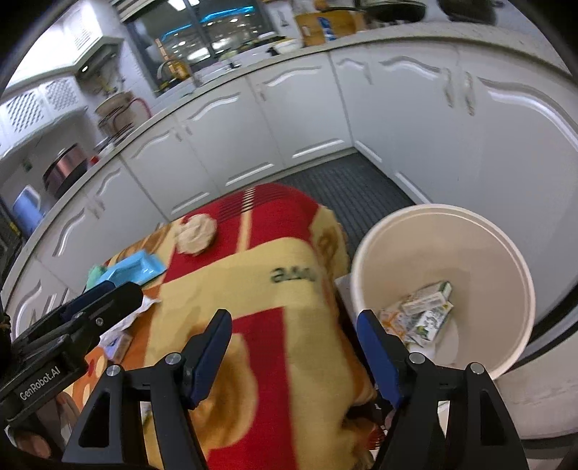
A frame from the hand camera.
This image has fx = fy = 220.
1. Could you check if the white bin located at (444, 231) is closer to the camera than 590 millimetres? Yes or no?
yes
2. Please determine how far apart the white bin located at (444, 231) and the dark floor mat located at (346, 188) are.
858 millimetres
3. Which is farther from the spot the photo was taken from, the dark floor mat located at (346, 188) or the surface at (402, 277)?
the dark floor mat located at (346, 188)
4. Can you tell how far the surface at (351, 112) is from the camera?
1020 millimetres
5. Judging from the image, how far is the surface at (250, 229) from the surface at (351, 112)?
1142 millimetres
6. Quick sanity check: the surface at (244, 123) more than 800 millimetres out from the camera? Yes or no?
yes
